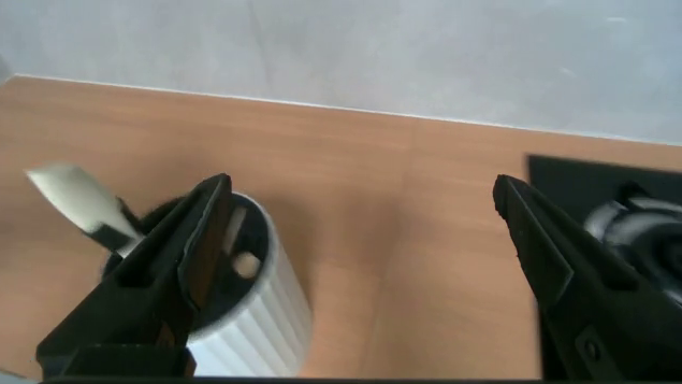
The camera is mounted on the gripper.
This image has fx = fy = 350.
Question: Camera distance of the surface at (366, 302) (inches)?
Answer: Depth: 19.1 inches.

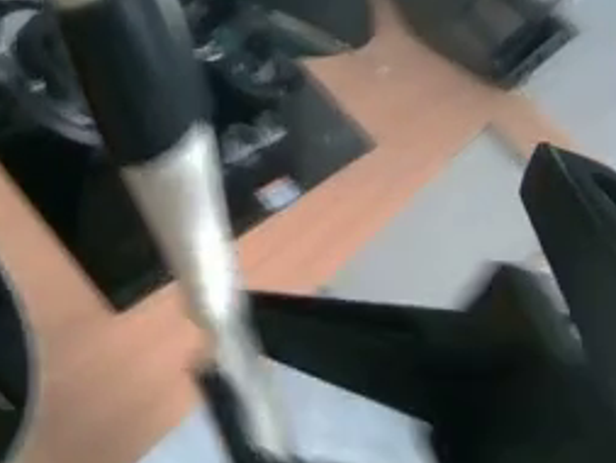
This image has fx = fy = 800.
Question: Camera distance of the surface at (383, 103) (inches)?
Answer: Depth: 52.4 inches.

